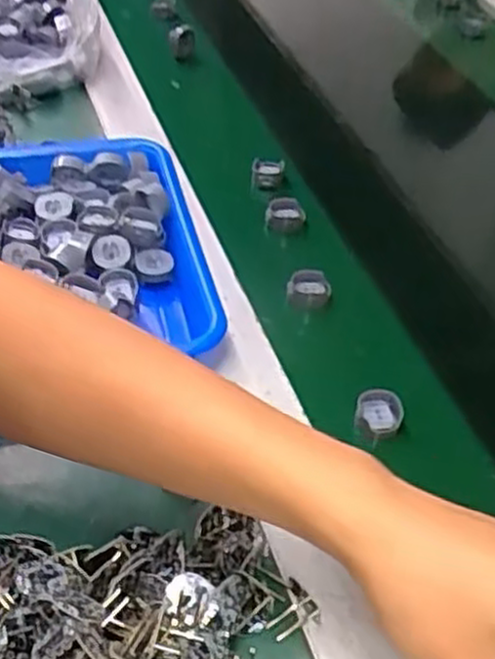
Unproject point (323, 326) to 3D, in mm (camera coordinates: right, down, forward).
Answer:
(56, 2, 603)

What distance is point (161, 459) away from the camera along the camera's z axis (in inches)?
12.37

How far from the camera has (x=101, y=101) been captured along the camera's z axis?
75.0 cm

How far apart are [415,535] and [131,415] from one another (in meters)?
0.120

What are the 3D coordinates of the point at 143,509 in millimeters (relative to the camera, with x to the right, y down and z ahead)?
(-55, 95, 390)

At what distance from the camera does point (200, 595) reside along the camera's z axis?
12.77 inches

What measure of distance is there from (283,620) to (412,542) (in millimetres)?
100

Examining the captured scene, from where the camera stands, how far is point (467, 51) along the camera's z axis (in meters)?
0.899

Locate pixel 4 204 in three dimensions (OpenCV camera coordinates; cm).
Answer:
(-17.0, -8.3, 54.8)

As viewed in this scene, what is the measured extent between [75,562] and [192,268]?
0.755 feet

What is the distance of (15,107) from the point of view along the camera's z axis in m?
0.705

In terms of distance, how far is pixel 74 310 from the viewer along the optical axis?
0.334 metres

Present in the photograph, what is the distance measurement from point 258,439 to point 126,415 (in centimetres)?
5.5

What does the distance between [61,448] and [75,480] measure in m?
0.079

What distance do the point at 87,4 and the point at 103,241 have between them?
29.9 centimetres

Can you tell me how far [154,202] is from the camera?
21.57 inches

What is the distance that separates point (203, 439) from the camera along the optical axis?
30.6 centimetres

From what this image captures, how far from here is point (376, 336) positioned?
580 millimetres
